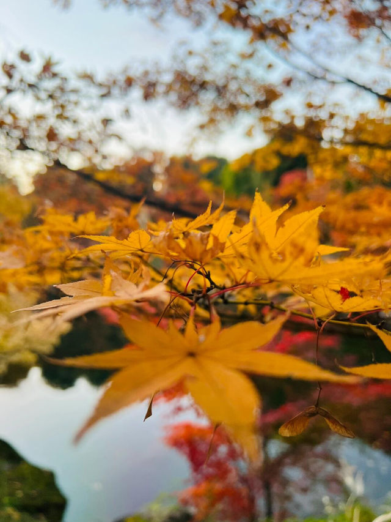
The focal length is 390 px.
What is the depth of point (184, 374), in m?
0.113
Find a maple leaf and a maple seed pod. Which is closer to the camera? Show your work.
Maple leaf: at (199, 371), depth ~ 11.4 cm
Maple seed pod: at (305, 420), depth ~ 15.9 cm
Depths: 11.4 < 15.9
Closer to the camera: maple leaf
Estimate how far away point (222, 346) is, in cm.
12.2
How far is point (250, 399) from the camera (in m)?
0.103
